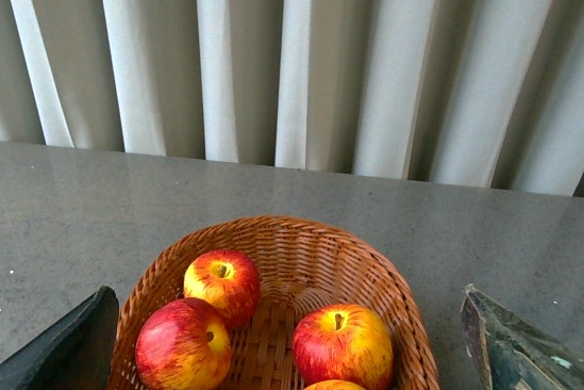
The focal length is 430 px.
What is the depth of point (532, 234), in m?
0.553
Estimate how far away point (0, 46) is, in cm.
70.8
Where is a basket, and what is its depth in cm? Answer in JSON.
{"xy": [313, 264], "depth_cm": 44.4}
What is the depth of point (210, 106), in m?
0.683
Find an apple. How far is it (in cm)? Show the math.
Location: (182, 351)
Endpoints: (138, 372), (226, 328)
Apparent size = sqrt((226 - 138)^2 + (372 - 328)^2) = 98 px
Real size: about 7.1 cm
Depth = focal length * real size / apparent size = 430 * 7.1 / 98 = 31.2 cm
